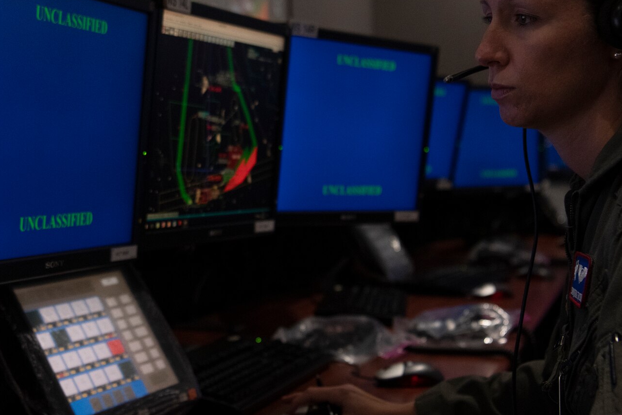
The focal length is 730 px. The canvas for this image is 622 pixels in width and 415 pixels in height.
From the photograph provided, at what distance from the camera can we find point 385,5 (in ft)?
17.5

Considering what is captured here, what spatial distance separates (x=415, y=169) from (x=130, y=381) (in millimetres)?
1066

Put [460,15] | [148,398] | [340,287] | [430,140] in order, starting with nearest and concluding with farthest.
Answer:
[148,398] → [340,287] → [430,140] → [460,15]

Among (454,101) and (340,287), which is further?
(454,101)

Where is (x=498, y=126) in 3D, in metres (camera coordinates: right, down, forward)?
(0.79, -0.34, 3.03)

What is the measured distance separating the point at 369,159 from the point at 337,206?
15 centimetres

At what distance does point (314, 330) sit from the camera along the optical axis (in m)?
1.59

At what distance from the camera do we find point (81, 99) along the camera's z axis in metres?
1.10

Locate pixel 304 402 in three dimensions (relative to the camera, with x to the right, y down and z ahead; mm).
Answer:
(-9, 301, 1132)

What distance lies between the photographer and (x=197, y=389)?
1.10m

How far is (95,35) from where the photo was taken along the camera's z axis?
3.62 ft

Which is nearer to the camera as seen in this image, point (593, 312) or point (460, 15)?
point (593, 312)

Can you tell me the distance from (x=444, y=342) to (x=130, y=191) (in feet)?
2.35

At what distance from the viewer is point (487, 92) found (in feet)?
9.56

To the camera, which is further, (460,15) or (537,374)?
(460,15)

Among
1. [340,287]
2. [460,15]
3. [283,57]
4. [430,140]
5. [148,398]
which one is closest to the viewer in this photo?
[148,398]

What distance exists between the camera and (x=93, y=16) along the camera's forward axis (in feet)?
3.60

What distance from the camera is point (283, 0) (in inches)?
137

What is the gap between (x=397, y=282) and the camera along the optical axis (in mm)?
2049

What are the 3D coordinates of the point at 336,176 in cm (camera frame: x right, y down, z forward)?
(6, -8, 177)

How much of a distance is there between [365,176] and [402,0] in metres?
3.82

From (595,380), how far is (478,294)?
1210 millimetres

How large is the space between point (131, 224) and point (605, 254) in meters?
0.77
